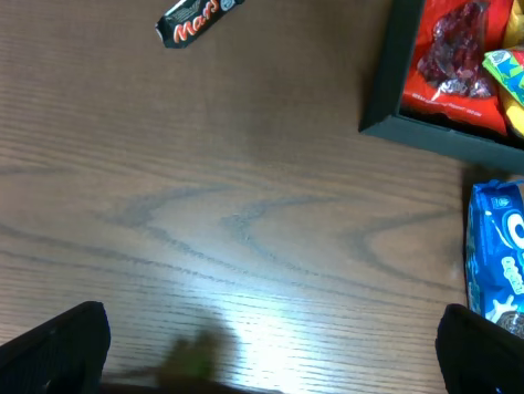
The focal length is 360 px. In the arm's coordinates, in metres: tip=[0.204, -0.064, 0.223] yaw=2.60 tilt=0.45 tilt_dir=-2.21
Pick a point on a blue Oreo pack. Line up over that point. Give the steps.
Blue Oreo pack: pixel (496, 256)
Spot straight below the gripper: (256, 230)
Gap right in the picture ≈ 0.201 m
Gap up in the picture ≈ -0.016 m
Picture right, in the arm's axes = (cos(yaw), sin(yaw)) = (cos(2.60), sin(2.60)) = (-0.857, 0.516)
Picture up, in the arm's axes = (-sin(yaw), cos(yaw)) = (-0.516, -0.857)
Move = gap right × picture right + gap up × picture up = 0.201 × (-0.857, 0.516) + (-0.016) × (-0.516, -0.857) = (-0.164, 0.117) m
Goal = tip + move = (0.204, -0.064) + (-0.164, 0.117) = (0.040, 0.053) m
Distance to move = √((-0.164)² + 0.117²) = 0.201 m
Lined up already (within 0.02 m)? 0.201 ≥ 0.02, so no
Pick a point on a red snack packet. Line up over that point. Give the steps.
Red snack packet: pixel (450, 85)
Spot straight below the gripper: (256, 230)
Gap right in the picture ≈ 0.155 m
Gap up in the picture ≈ 0.124 m
Picture right, in the arm's axes = (cos(yaw), sin(yaw)) = (cos(2.60), sin(2.60)) = (-0.857, 0.516)
Picture up, in the arm's axes = (-sin(yaw), cos(yaw)) = (-0.516, -0.857)
Move = gap right × picture right + gap up × picture up = 0.155 × (-0.857, 0.516) + 0.124 × (-0.516, -0.857) = (-0.197, -0.026) m
Goal = tip + move = (0.204, -0.064) + (-0.197, -0.026) = (0.007, -0.090) m
Distance to move = √((-0.197)² + (-0.026)²) = 0.199 m
Lined up already (within 0.02 m)? 0.199 ≥ 0.02, so no
